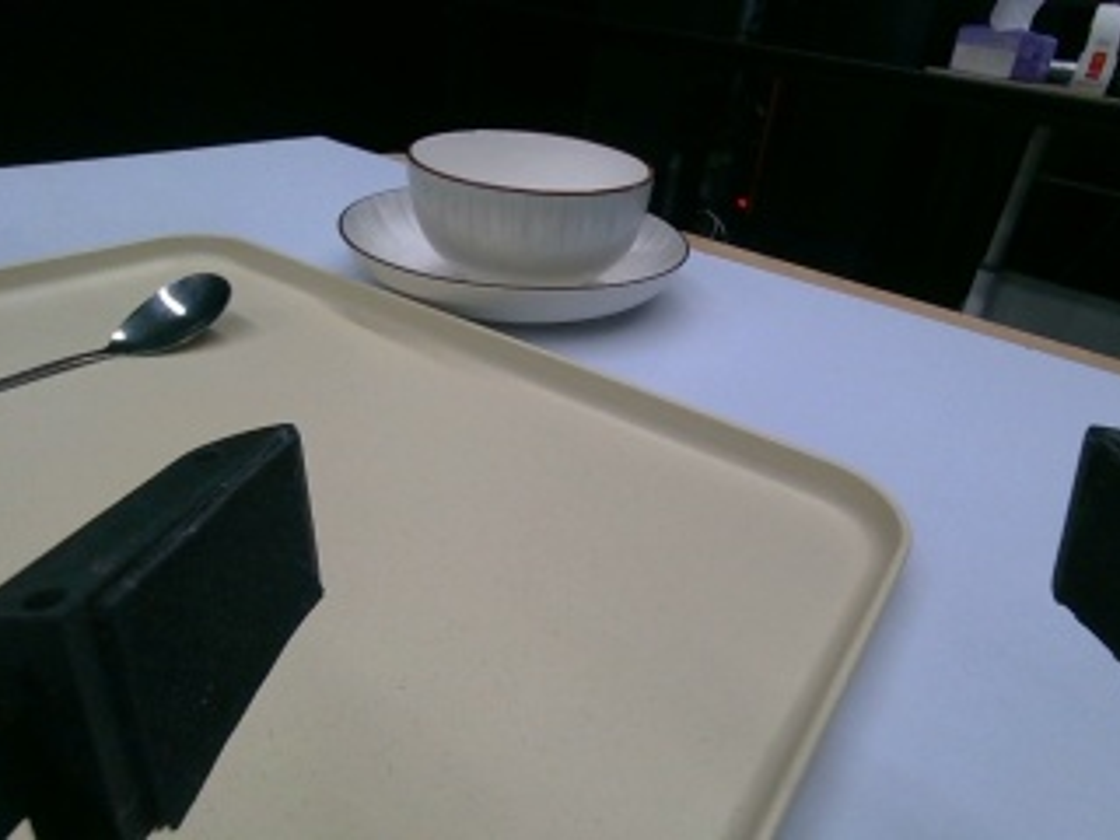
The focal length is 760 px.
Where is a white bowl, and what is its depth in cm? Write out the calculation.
Position in the image: (530, 201)
Edges: (411, 190), (640, 222)
Size in pixels = √((640 - 411)² + (222 - 190)²) = 231 px
True size ≈ 10.1 cm
Depth = focal length × true size / size in pixels = 760 × 10.1 / 231 = 33.2 cm
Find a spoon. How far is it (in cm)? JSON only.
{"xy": [187, 306], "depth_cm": 30.4}
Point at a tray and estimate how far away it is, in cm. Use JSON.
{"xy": [561, 673], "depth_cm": 18.3}
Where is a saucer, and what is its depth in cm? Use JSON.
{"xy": [484, 295], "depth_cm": 32.8}
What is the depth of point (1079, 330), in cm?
161.0
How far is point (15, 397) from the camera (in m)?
0.26
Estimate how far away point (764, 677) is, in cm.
18.7
